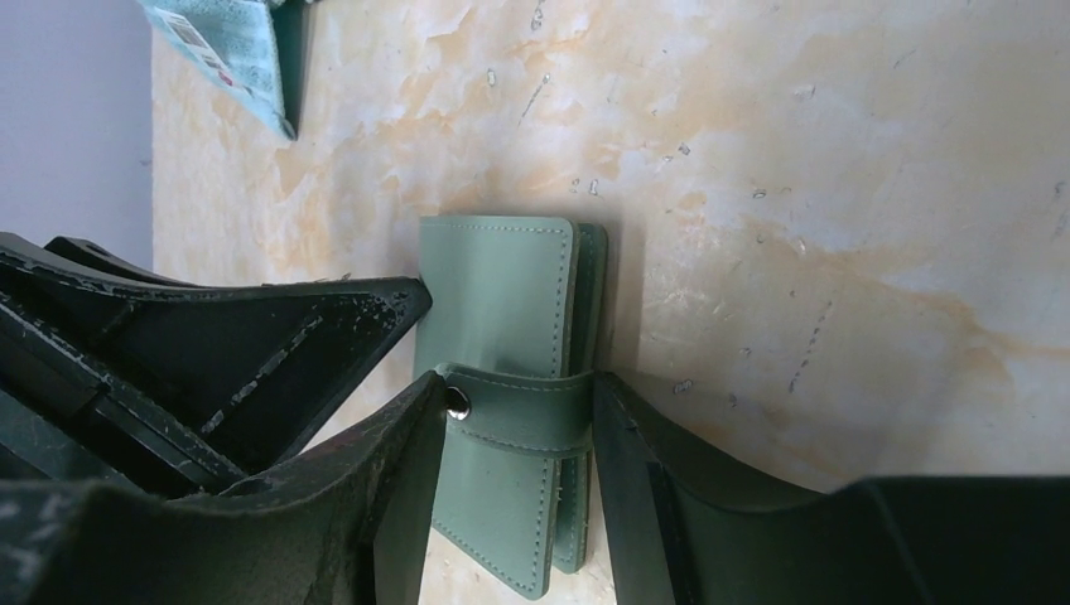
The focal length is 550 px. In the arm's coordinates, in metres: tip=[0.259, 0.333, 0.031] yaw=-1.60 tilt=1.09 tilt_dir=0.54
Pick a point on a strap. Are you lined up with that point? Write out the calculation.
Strap: at (529, 416)
Where the gripper would land if lowered straight down: (520, 381)
Gap right in the image: about 0.004 m
Gap up in the image: about -0.009 m
Image right, in the arm's axes = (cos(yaw), sin(yaw)) = (cos(-1.60), sin(-1.60)) = (-0.029, -1.000)
Image up, in the arm's axes = (-sin(yaw), cos(yaw)) = (1.000, -0.029)
Move = gap right * image right + gap up * image up = 0.004 * (-0.029, -1.000) + (-0.009) * (1.000, -0.029) = (-0.009, -0.004) m
Goal = tip + move = (0.259, 0.333) + (-0.009, -0.004) = (0.250, 0.329) m
Length of the move = sqrt((-0.009)^2 + (-0.004)^2) = 0.010 m
Lined up (within 0.02 m)? 0.010 < 0.02, so yes
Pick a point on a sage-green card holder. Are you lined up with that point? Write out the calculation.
Sage-green card holder: at (510, 270)
Where the gripper would land if lowered straight down: (520, 381)
Gap right in the image: about -0.008 m
Gap up in the image: about 0.031 m
Image right, in the arm's axes = (cos(yaw), sin(yaw)) = (cos(-1.60), sin(-1.60)) = (-0.029, -1.000)
Image up, in the arm's axes = (-sin(yaw), cos(yaw)) = (1.000, -0.029)
Move = gap right * image right + gap up * image up = -0.008 * (-0.029, -1.000) + 0.031 * (1.000, -0.029) = (0.031, 0.007) m
Goal = tip + move = (0.259, 0.333) + (0.031, 0.007) = (0.290, 0.340) m
Length of the move = sqrt(0.031^2 + 0.007^2) = 0.032 m
Lined up (within 0.02 m)? 0.032 >= 0.02, so no
